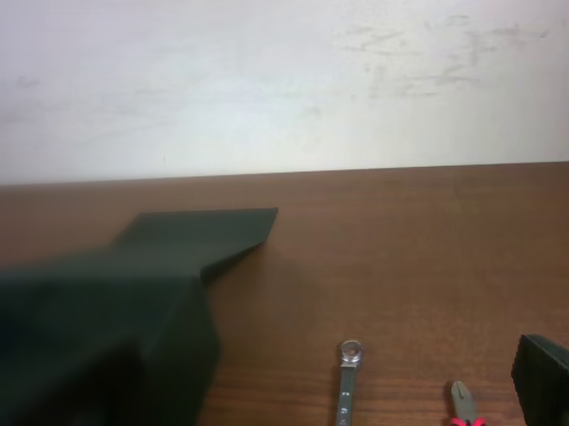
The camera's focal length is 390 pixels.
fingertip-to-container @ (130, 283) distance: 26.4 cm.
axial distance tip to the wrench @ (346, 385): 14.3 cm.
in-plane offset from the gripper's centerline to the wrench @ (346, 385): Right 1.4 cm; down 17.5 cm.
